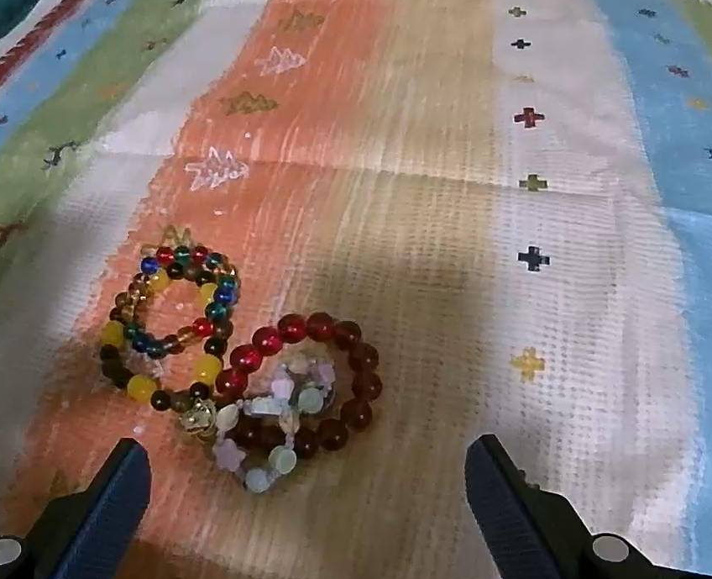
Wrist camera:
Input: Please report the distance between the lens and pixel (359, 485). (Unit: centimeters) Number only.
Output: 20.0
Input: Work out how much farther pixel (45, 461) lies from the camera than pixel (161, 576) does. (Unit: centimeters) Number only.
Output: 2.8
Input: What is the direct line distance between pixel (170, 81) and pixel (322, 218) (centimeters)? Number only.
Output: 21.2
Input: Give the depth of pixel (170, 81) relative to the camera. (Unit: centimeters) Number only.
Output: 38.2
Input: Give the range difference of pixel (322, 218) relative to pixel (562, 291). (Unit: centimeters) Number only.
Output: 3.9
